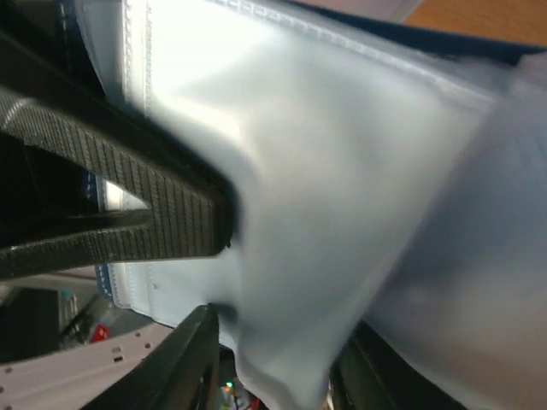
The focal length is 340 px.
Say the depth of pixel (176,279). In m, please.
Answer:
Roughly 0.088 m.
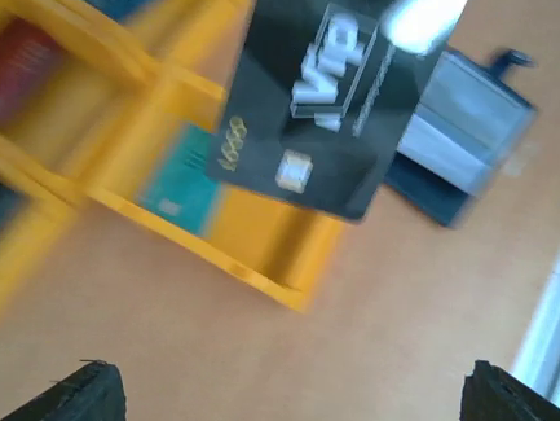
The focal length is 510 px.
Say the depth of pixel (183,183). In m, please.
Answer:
Roughly 0.437 m.
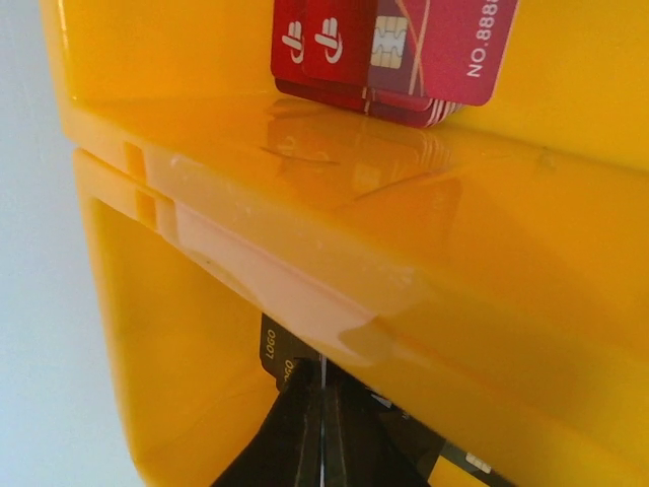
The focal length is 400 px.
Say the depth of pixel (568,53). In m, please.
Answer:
Roughly 0.087 m.
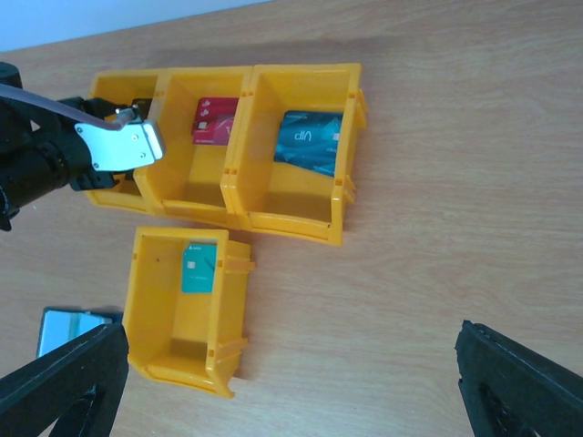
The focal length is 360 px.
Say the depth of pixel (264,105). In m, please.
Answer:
Roughly 0.406 m.
